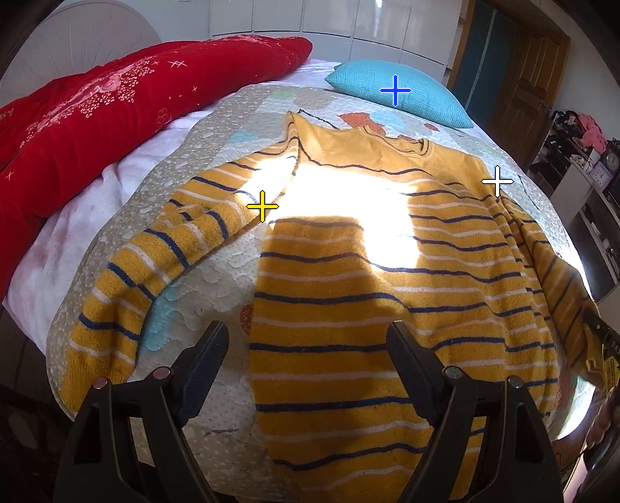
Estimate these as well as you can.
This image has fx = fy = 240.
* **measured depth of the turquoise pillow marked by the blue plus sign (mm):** 483
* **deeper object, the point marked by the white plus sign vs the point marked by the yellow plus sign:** point marked by the white plus sign
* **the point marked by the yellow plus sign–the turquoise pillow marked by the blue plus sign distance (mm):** 552
